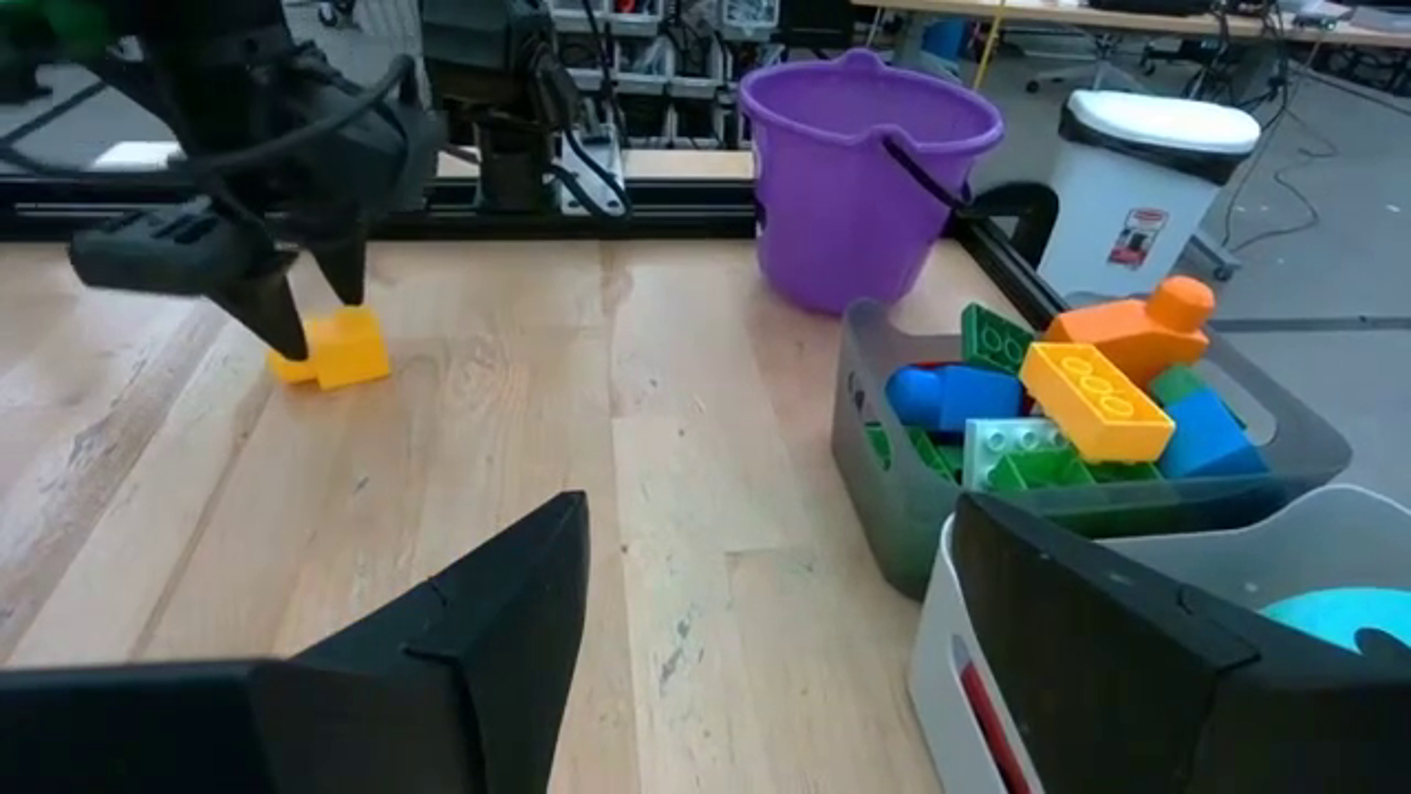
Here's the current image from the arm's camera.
**Question:** Tell me the actual length of the yellow brick at 1110,417.
**Answer:** About 7.0 cm

**Question:** How far apart are the green brick at 1050,466 and the yellow brick at 1110,417 in real space, point to point?
**Answer:** About 3.0 cm

**Question:** Please tell me the depth of the blue brick at 1213,451 as seen from the camera.
**Answer:** About 28.3 cm

**Question:** Let me know the depth of the yellow brick at 1110,417.
**Answer:** About 27.9 cm

